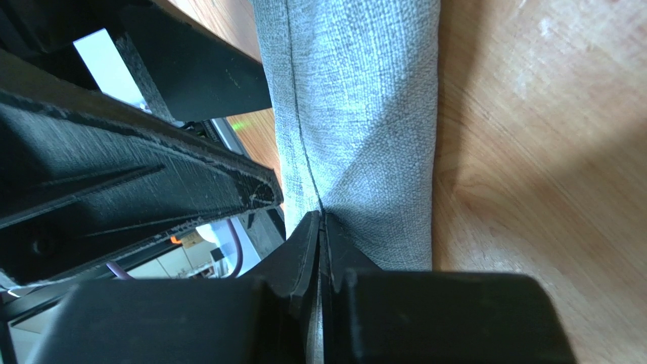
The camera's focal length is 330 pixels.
Input: I need to know which of pixel x=530, y=52 and pixel x=93, y=315 is farther from the camera.
Output: pixel x=530, y=52
Input: what is distance of pixel x=556, y=150 to the camera
Answer in m. Digits only.
Output: 0.079
Input: Range to pixel x=589, y=120? Answer in m. Digits only.
Output: 0.071
Input: Is pixel x=463, y=198 set back farther from the camera than pixel x=217, y=65? Yes or no?
Output: no
Input: I'd like the distance from the camera to pixel x=293, y=47. Answer in m. Digits only.
Output: 0.122
Input: Give the 3D distance separating pixel x=589, y=120 and pixel x=93, y=315. Answer in m. Digits only.
Output: 0.094
